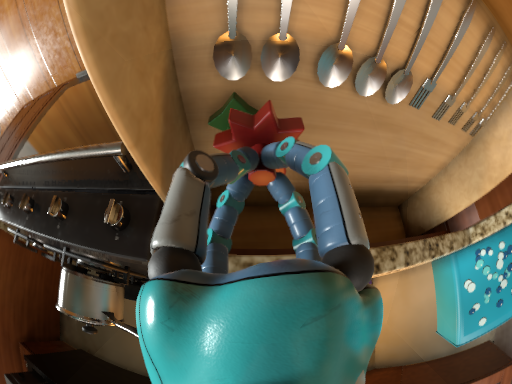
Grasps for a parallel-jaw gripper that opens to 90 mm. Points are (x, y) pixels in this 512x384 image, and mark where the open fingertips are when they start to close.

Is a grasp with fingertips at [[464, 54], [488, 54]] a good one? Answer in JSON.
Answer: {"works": false, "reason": "slips"}

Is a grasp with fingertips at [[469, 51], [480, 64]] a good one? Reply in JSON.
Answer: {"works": true}

